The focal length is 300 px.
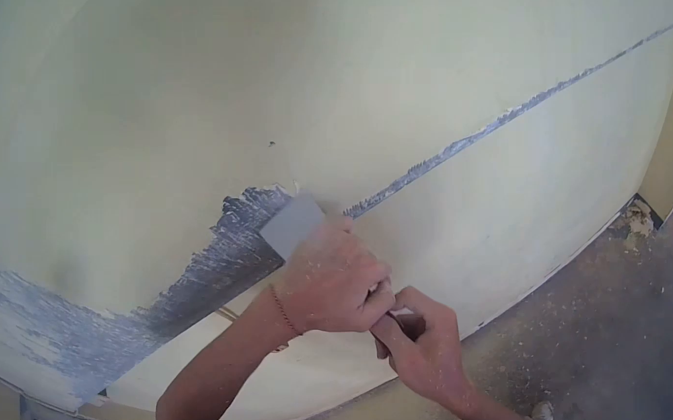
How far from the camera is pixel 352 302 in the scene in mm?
238

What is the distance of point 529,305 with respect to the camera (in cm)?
116.7

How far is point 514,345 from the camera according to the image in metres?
1.113

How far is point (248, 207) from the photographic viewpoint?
0.278 m

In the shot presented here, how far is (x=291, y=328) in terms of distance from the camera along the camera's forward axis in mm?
244

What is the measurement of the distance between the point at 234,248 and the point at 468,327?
3.698ft

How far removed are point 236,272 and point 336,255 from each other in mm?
148

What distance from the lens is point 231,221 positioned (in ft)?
0.919

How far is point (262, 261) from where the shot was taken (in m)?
0.331

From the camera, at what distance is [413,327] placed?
0.882ft

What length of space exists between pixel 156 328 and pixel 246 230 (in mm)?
231

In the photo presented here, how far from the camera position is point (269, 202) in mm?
283

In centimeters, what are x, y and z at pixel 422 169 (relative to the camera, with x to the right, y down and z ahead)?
(9.3, -4.5, 31.7)

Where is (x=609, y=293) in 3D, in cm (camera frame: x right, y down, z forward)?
(126.6, 38.3, 92.6)

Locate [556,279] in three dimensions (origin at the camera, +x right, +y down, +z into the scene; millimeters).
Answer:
(1058, 334, 1139)

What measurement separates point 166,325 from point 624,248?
181.4cm

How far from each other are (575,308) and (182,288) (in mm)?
1533
